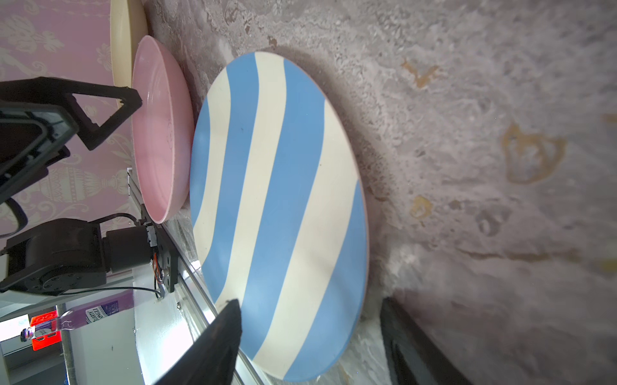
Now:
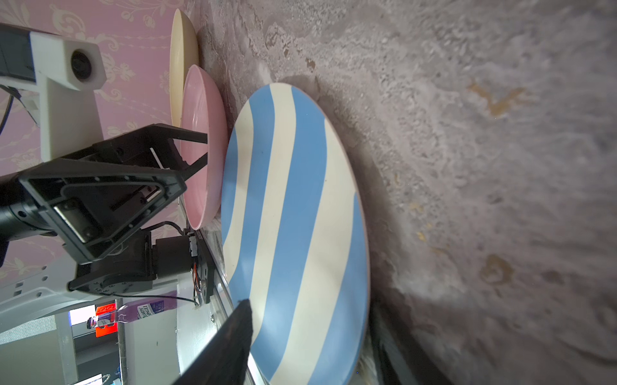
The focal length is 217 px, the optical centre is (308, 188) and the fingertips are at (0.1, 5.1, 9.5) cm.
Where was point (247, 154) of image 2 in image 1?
[223, 132]
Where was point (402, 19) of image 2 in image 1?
[352, 4]
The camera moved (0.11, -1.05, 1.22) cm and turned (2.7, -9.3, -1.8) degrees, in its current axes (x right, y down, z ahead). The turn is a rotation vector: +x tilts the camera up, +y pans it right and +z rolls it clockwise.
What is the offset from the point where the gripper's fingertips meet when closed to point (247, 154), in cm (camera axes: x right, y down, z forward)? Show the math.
Same point in image 1: (223, 132)
Lens distortion: small, but non-square pixels can throw off triangulation
Depth ≈ 19.3 cm
Right of the camera ≈ -5.4 cm
Down from the camera ≈ -2.8 cm
From the fingertips = (right, down, depth) - fingertips = (-5.4, -2.8, 19.3) - (0.1, 5.1, 9.5) = (-5.5, -7.9, 9.8) cm
Between the fingers? no
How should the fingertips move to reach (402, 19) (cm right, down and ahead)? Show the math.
Same point in image 1: (352, 4)
Lens distortion: small
Without the rotation = (352, 4) rotated by (-2.7, 9.3, 1.8) degrees = (394, 15)
Disparity in x = 394 - 402 = -8 px, too small to triangulate
Depth ≈ 8.5 cm
Right of the camera ≈ 3.7 cm
Down from the camera ≈ -6.2 cm
From the fingertips = (right, down, depth) - fingertips = (3.7, -6.2, 8.5) - (0.1, 5.1, 9.5) = (3.6, -11.3, -1.0) cm
Between the fingers? no
